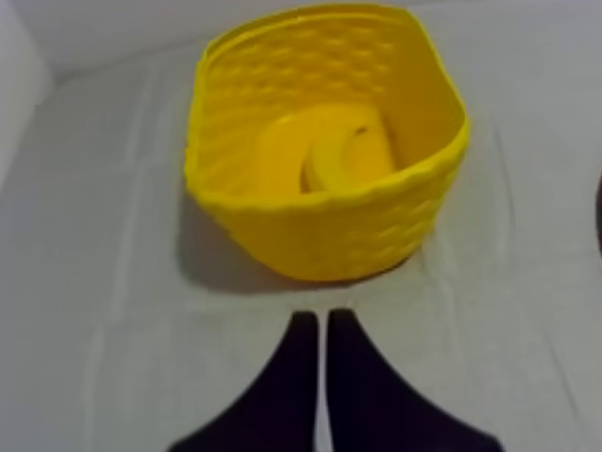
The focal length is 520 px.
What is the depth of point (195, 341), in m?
0.393
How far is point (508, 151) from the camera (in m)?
0.461
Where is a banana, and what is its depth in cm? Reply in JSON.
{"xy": [348, 158], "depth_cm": 47.1}
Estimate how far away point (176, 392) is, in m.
0.368
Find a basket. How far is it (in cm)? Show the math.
Pixel: (321, 232)
Edge pixels: (187, 143), (468, 143)
Size in pixels = 468 - 187 = 281 px
Physical size: about 19.3 cm
Distance from the camera = focal length * physical size / size in pixels = 520 * 19.3 / 281 = 35.7 cm
